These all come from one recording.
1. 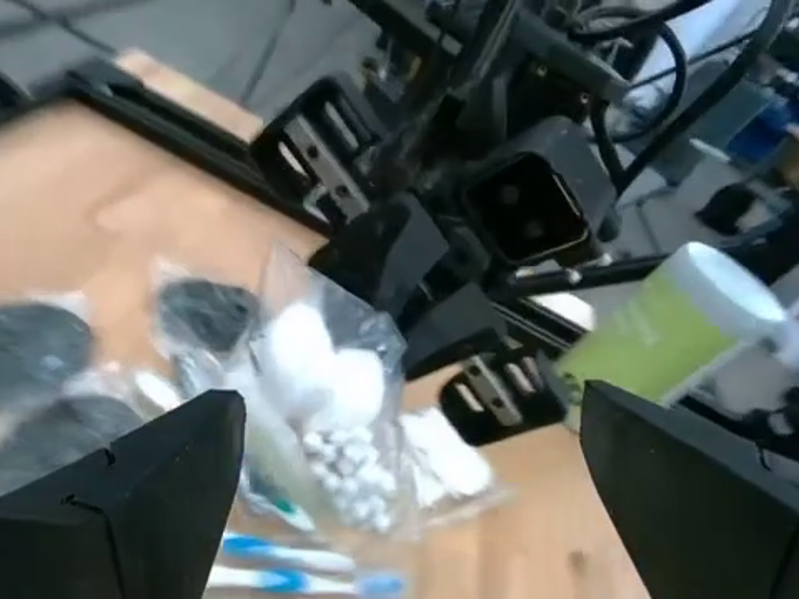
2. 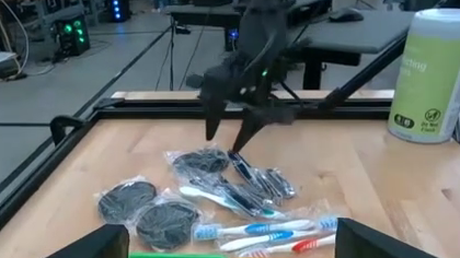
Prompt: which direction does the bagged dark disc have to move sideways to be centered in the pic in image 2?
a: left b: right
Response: b

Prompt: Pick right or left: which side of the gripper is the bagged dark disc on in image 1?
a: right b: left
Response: b

